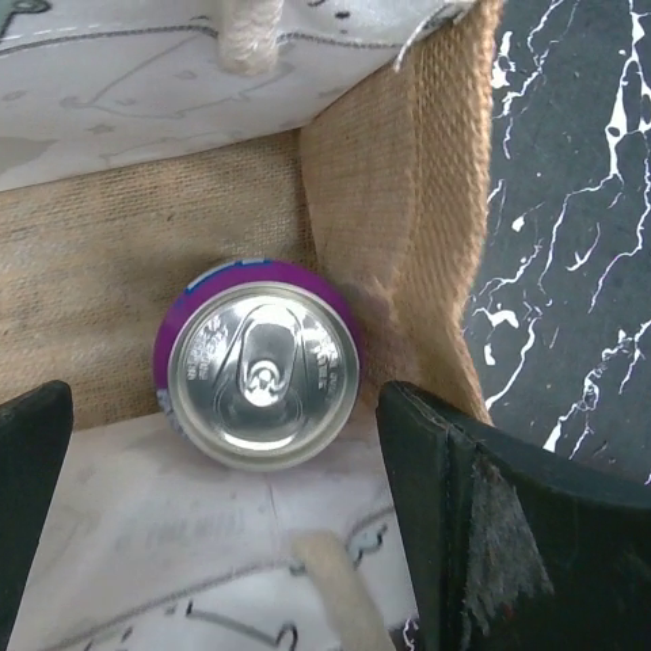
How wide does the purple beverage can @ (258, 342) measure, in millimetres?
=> 59 millimetres
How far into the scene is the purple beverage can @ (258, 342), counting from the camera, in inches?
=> 5.8 inches
